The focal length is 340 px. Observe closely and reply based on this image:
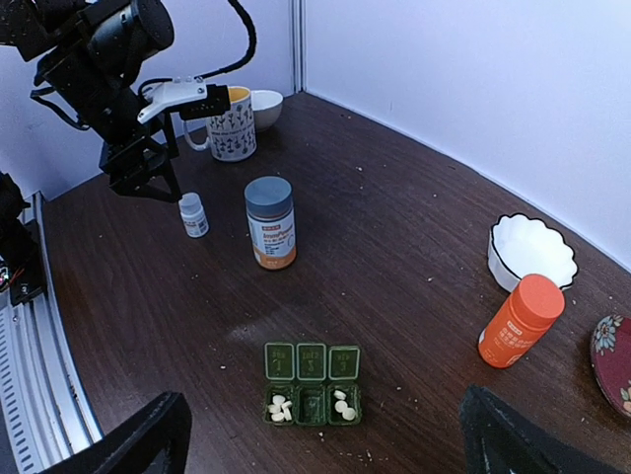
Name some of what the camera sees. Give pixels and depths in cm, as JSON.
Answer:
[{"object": "green pill box", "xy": [312, 405], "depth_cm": 28.7}]

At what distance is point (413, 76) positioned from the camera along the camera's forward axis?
61.8 cm

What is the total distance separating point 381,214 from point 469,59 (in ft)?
1.11

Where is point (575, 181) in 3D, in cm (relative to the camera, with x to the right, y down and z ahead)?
(44.3, -9.2, 46.0)

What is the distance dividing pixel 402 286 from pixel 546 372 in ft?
0.69

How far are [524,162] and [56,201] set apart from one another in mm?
897

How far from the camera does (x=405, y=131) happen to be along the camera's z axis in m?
0.71

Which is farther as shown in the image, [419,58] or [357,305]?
[419,58]

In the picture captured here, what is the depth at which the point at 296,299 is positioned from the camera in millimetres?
385

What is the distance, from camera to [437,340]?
1.132 feet

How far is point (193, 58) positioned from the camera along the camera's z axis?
650mm

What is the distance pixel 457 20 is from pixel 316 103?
0.41 meters

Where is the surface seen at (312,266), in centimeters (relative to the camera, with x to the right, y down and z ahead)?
(-1.0, 4.0, 42.1)

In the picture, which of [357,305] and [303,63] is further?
[303,63]

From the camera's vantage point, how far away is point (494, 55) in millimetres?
470

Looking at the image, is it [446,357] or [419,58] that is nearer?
[446,357]

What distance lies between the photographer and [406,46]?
1.941ft

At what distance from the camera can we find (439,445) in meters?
0.26
